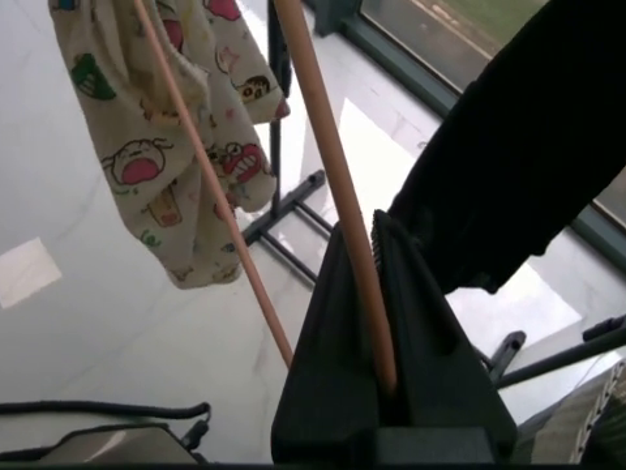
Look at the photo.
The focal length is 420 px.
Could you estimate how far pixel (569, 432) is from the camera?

24.6 inches.

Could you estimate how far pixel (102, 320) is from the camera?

40.9 inches.

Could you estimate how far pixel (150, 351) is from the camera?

40.0 inches.

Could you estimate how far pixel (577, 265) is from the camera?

48.9 inches.

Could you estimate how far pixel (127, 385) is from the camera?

38.2 inches.

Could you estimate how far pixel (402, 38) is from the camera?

58.9 inches.

